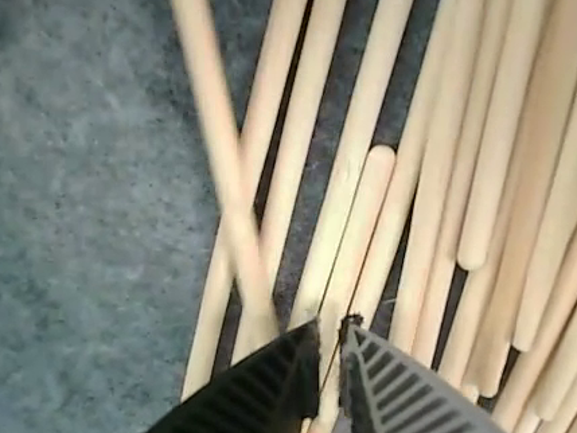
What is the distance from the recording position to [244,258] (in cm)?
12.8

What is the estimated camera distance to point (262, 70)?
0.114 meters

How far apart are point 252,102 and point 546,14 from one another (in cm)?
5.3

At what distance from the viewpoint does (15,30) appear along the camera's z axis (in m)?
0.121

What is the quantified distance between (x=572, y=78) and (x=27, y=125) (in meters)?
0.103

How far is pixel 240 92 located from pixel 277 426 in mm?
62

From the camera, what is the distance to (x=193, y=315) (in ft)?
0.457

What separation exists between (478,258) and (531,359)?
2.7 centimetres

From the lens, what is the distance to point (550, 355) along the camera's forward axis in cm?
12.2

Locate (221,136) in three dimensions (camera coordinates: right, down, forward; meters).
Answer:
(-0.013, -0.015, 0.120)

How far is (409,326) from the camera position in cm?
12.6

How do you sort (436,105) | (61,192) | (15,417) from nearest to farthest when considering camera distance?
(436,105) < (61,192) < (15,417)

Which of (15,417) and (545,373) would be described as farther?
(15,417)

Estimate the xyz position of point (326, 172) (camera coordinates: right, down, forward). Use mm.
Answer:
(8, -9, 122)

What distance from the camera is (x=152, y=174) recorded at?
0.418ft

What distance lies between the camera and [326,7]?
10.9 cm

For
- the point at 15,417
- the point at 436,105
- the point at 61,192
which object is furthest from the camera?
the point at 15,417

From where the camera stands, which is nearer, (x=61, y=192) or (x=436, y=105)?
(x=436, y=105)

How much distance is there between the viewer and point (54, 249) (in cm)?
13.8

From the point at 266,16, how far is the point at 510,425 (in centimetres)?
10.1

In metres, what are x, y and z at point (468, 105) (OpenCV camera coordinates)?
(0.032, -0.020, 0.106)
